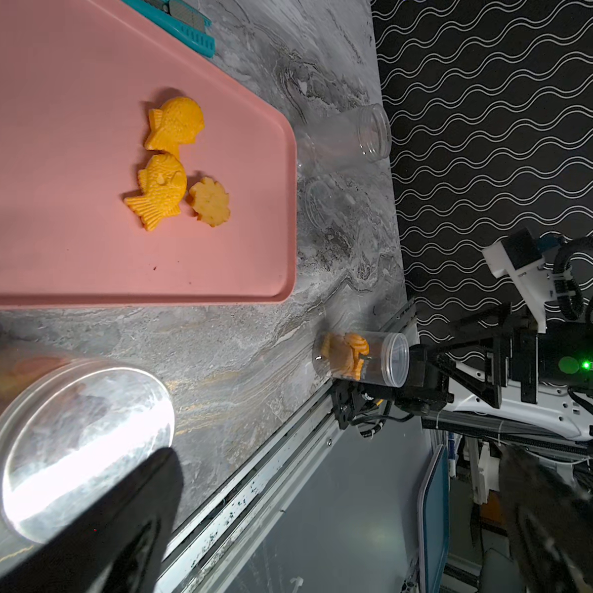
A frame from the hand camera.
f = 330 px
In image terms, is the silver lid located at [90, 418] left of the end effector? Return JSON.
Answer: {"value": true}
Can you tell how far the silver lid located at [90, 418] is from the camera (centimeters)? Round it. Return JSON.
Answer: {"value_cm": 13}
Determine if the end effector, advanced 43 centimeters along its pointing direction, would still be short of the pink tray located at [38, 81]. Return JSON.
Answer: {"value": false}
